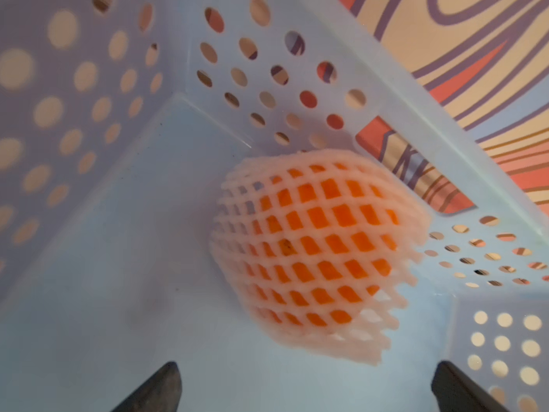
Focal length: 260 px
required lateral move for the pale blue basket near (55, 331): Left
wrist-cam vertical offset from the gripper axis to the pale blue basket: 0.8 centimetres up
